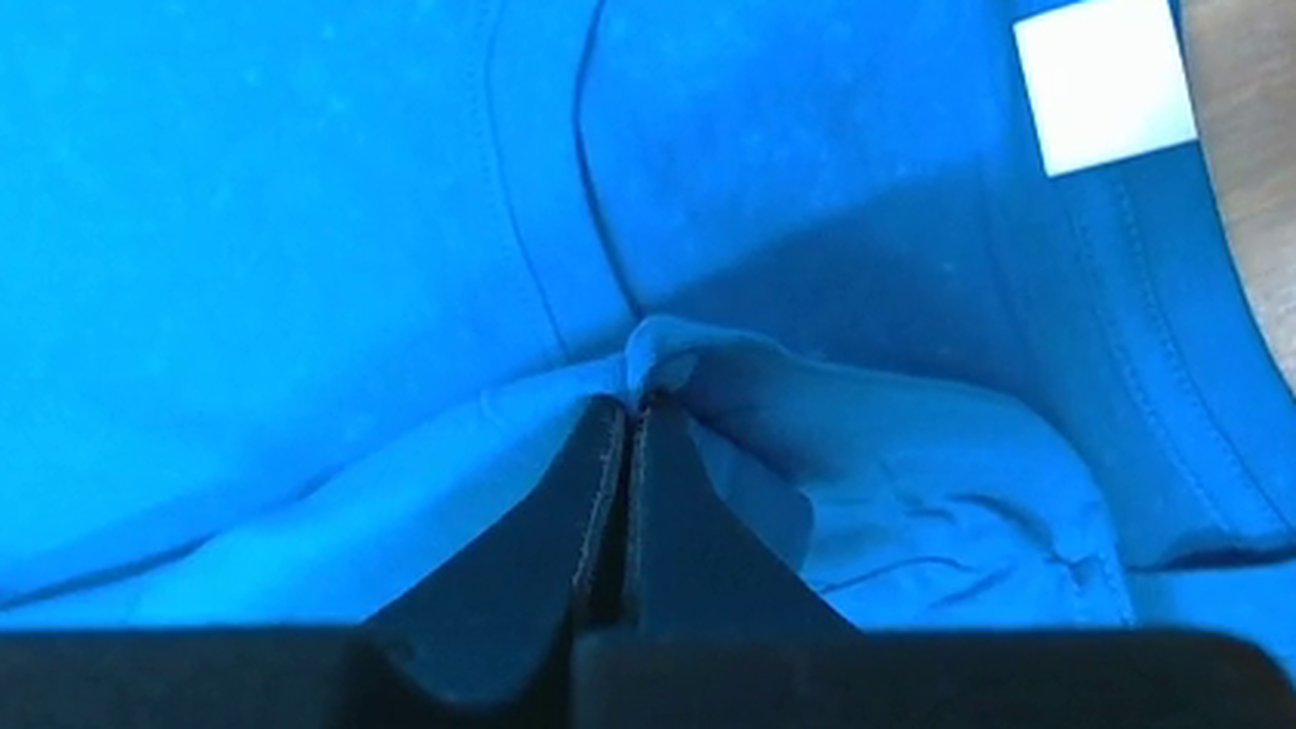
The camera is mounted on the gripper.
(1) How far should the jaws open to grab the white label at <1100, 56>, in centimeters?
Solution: 2.3 centimeters
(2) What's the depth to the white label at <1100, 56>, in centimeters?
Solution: 19.4 centimeters
